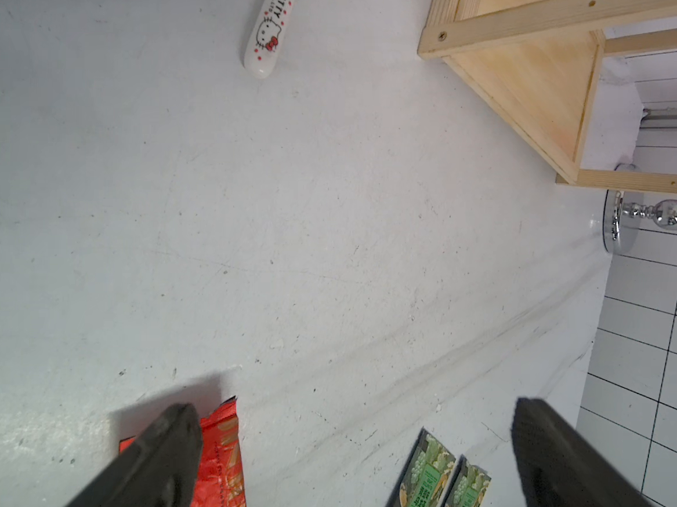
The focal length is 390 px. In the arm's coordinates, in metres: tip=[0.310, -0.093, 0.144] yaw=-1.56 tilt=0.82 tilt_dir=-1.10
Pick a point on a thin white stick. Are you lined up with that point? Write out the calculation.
Thin white stick: at (274, 9)
Where the gripper would land if lowered vertically: (160, 282)
Error right in the image ≈ 0.061 m
Error up in the image ≈ 0.125 m
Image right, in the arm's axes = (cos(yaw), sin(yaw)) = (cos(-1.56), sin(-1.56)) = (0.011, -1.000)
Image up, in the arm's axes = (-sin(yaw), cos(yaw)) = (1.000, 0.011)
Move = error right × image right + error up × image up = 0.061 × (0.011, -1.000) + 0.125 × (1.000, 0.011) = (0.126, -0.060) m
Goal = tip + move = (0.310, -0.093) + (0.126, -0.060) = (0.436, -0.153) m
Distance to move = √(0.126² + (-0.060)²) = 0.140 m
Lined up (within 0.02 m)? 0.140 ≥ 0.02, so no
